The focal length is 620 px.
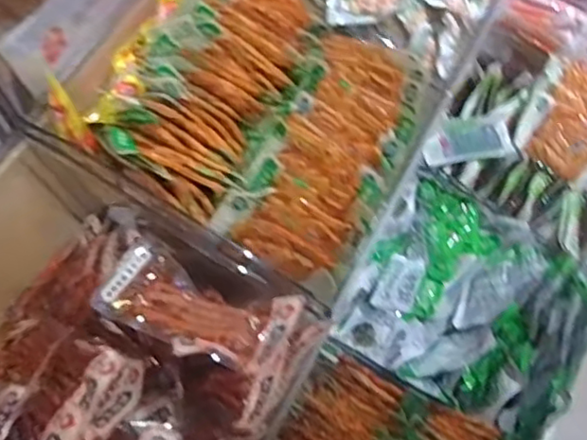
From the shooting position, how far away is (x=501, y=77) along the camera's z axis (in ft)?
2.963

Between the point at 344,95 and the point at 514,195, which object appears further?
the point at 514,195

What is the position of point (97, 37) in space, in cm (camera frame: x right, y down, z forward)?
(-17.7, -16.8, 57.1)

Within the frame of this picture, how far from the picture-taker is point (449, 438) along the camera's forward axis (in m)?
0.675

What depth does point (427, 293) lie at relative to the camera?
2.467 feet

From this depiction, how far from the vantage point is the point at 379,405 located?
68.8cm

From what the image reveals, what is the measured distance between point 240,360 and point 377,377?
247mm

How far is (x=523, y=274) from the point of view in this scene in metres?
0.744

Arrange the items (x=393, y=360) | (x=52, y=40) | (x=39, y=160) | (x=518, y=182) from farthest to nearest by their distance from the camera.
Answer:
(x=518, y=182) → (x=393, y=360) → (x=39, y=160) → (x=52, y=40)

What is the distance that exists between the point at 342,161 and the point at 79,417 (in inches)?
11.89

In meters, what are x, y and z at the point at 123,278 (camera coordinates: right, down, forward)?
(-0.140, 0.048, 0.530)

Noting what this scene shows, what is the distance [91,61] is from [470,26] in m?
0.381

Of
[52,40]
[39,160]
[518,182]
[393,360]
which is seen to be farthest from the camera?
[518,182]

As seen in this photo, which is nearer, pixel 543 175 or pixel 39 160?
pixel 39 160

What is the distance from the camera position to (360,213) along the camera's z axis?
553 mm

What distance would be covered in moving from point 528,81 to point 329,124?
0.445 meters

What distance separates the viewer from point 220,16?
565mm

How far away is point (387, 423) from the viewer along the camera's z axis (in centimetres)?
68.2

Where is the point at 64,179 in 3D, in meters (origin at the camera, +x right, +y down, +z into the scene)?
(-0.215, -0.040, 0.602)

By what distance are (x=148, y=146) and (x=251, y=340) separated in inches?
7.09

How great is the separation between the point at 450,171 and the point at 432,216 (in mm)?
78

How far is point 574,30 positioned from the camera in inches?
32.97

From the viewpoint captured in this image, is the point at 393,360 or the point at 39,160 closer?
the point at 39,160
